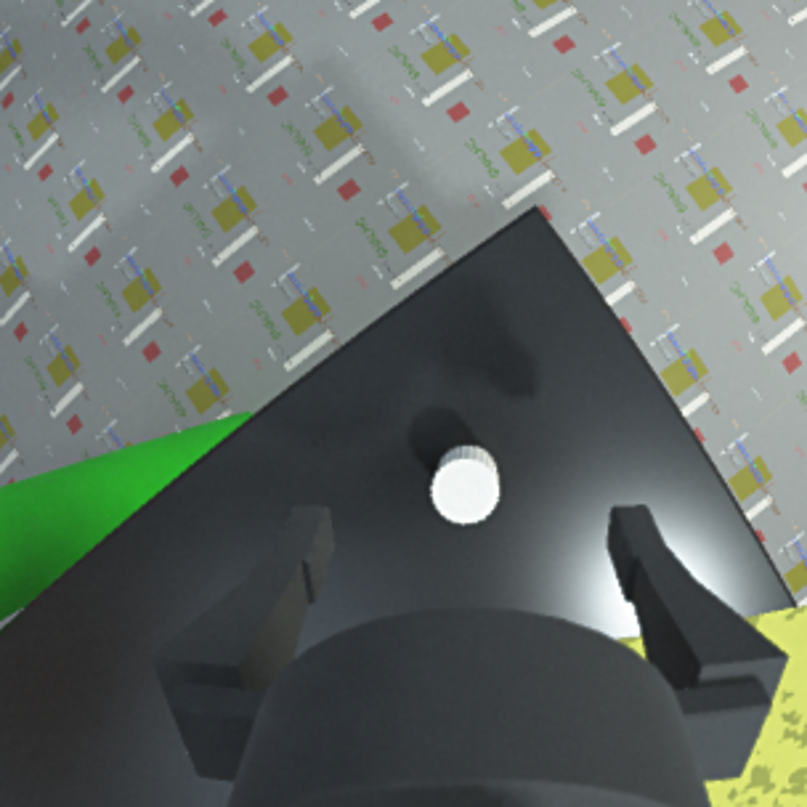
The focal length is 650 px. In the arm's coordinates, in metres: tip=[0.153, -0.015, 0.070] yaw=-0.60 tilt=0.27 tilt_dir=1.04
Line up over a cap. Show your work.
Cap: at (465, 484)
Going straight down, the gripper lands at: (472, 492)
Offset right in the picture ≈ -0.002 m
Offset up in the picture ≈ 0.002 m
Picture right, in the arm's axes = (cos(yaw), sin(yaw)) = (cos(-0.60), sin(-0.60)) = (0.825, -0.565)
Picture up, in the arm's axes = (-sin(yaw), cos(yaw)) = (0.565, 0.825)
Move = offset right × picture right + offset up × picture up = -0.002 × (0.825, -0.565) + 0.002 × (0.565, 0.825) = (-0.001, 0.003) m
Target = tip + move = (0.153, -0.015) + (-0.001, 0.003) = (0.152, -0.012) m
Length of the move = √((-0.001)² + 0.003²) = 0.003 m
Lined up before the move (within 0.02 m)? 0.003 < 0.02, so yes
